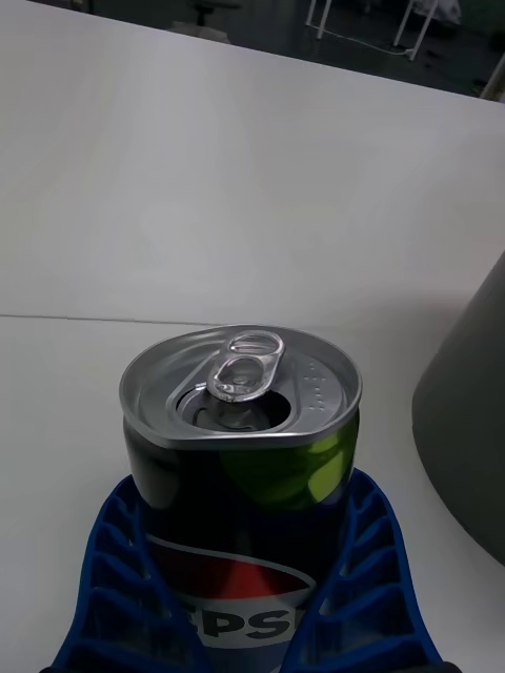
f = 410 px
Question: Is the point at <472, 85> at a shallower depth than the point at <15, 527>? (yes/no)
Answer: No.

Question: What is the range offset of the point at <483, 155> behind the point at <279, 289>? Tell me briefly.
Answer: About 26.0cm.

Question: Between the point at <266, 6> and the point at <206, 77>, which is further from where the shot was taken? Answer in a sentence.
Answer: The point at <266, 6> lies farther out.

Question: Does the gap between the lens and the point at <431, 250> exceed 20cm? (yes/no)
Answer: Yes.

Question: Next, the distance between the point at <472, 85> and the point at <431, 250>. Answer in a sentence.
Answer: My estimate is 339.2cm.

